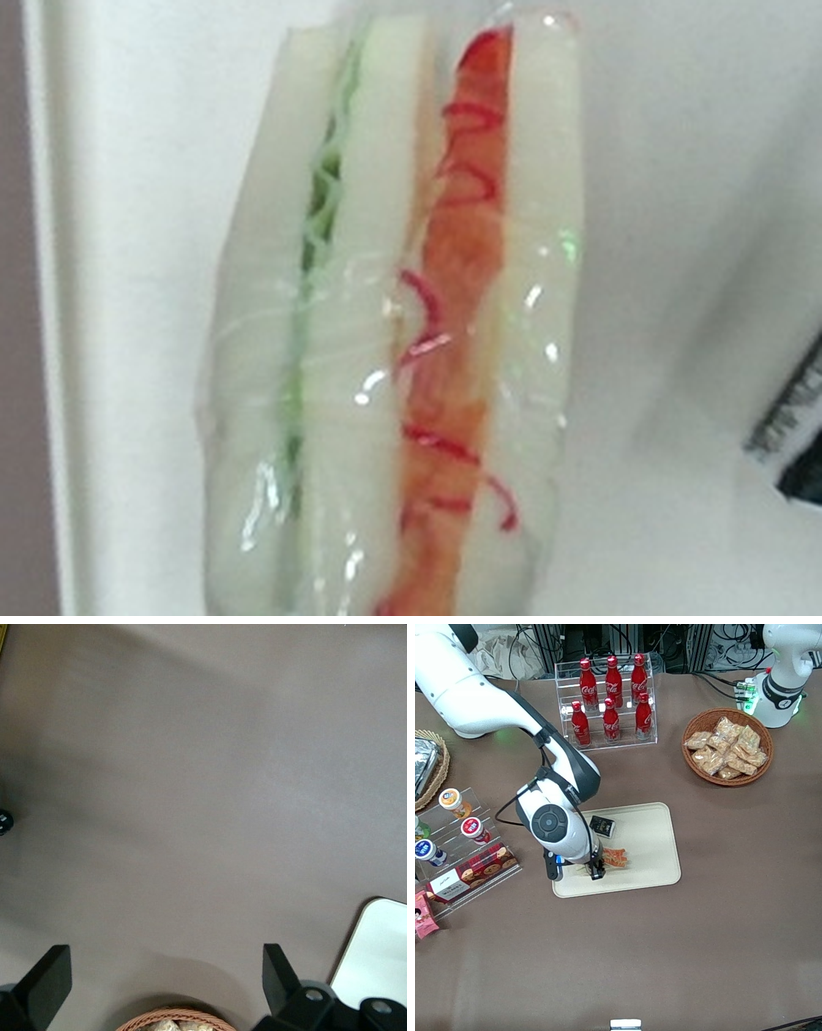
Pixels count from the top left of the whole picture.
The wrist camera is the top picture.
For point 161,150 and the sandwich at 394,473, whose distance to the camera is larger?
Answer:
Point 161,150.
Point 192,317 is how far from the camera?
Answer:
245 mm.
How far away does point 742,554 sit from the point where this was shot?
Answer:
275 mm.
